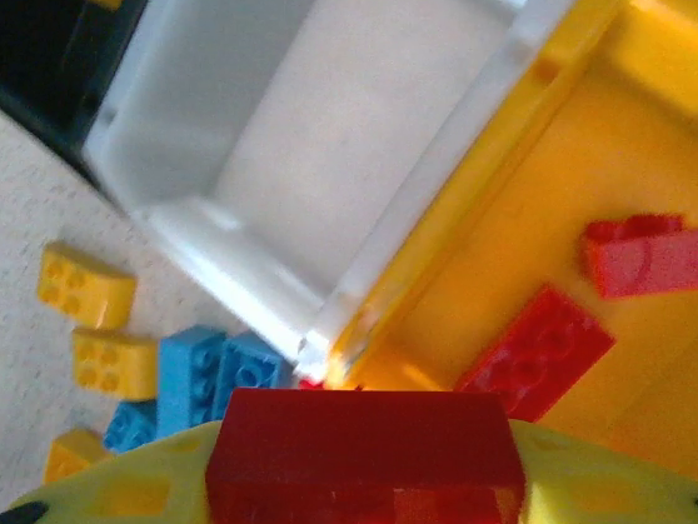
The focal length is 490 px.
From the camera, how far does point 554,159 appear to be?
7.95 inches

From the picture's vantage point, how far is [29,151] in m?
0.303

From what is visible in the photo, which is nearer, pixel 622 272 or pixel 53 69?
pixel 622 272

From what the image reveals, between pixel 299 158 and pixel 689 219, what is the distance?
6.72 inches

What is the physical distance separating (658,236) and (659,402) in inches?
3.33

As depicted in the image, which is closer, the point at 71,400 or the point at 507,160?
the point at 507,160

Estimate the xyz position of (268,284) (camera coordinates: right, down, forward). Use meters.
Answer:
(-0.036, 0.010, 0.222)

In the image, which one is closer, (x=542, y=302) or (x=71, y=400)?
(x=542, y=302)

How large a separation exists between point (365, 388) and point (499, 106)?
4.49 inches

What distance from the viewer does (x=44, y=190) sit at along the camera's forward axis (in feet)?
0.991

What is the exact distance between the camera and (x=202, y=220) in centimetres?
23.5

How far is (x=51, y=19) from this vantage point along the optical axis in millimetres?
253

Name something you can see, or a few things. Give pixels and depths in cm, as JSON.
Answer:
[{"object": "red brick", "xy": [364, 455], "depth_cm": 7.3}]

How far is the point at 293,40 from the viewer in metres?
0.233

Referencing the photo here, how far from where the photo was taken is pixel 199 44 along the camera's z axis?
18.1 cm

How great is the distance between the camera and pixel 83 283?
276mm

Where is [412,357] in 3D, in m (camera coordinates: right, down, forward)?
(0.030, 0.045, 0.231)

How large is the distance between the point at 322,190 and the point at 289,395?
16.5cm
